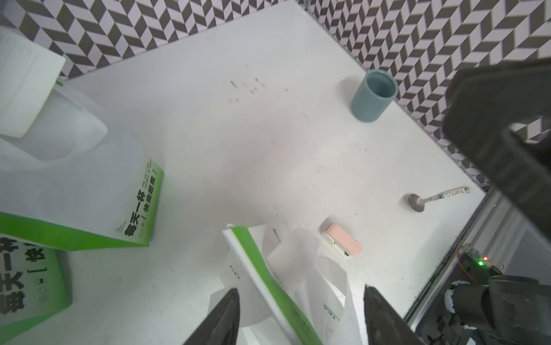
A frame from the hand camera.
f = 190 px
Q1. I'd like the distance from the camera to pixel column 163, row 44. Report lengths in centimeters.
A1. About 43.7 cm.

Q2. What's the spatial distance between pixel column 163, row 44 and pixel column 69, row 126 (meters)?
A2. About 0.383 m.

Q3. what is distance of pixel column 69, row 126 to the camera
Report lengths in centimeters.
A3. About 16.6 cm.

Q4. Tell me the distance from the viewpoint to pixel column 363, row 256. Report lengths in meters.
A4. About 0.353 m.

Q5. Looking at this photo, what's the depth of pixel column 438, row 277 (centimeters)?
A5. About 36.1 cm.

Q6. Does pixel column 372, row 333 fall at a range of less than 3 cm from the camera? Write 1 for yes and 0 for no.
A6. 0

